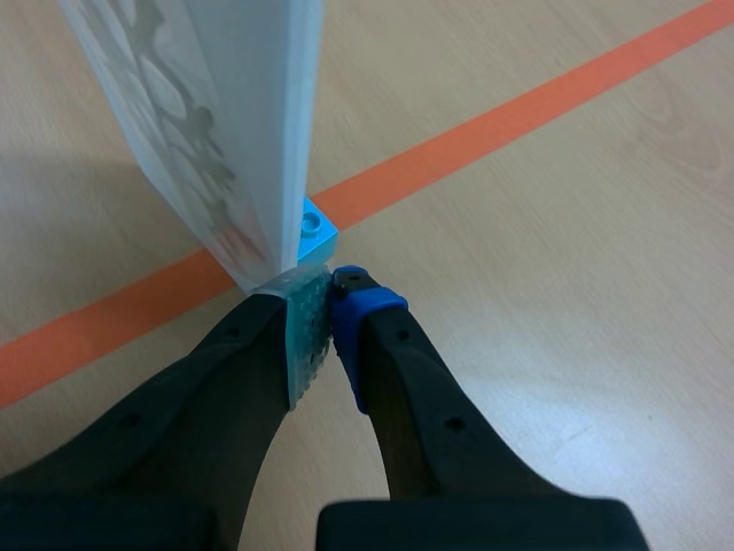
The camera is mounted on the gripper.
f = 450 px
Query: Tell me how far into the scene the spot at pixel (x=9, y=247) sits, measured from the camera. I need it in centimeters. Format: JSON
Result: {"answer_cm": 16.9}
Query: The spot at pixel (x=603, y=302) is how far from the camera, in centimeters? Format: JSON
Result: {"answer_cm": 19.0}
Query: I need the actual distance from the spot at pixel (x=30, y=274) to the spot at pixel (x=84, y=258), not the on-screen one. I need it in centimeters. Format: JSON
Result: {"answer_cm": 1.9}
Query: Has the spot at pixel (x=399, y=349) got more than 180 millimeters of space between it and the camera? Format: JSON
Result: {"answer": false}
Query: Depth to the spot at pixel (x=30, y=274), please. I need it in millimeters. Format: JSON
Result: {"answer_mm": 166}
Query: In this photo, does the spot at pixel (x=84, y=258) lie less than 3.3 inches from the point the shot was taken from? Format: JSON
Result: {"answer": false}
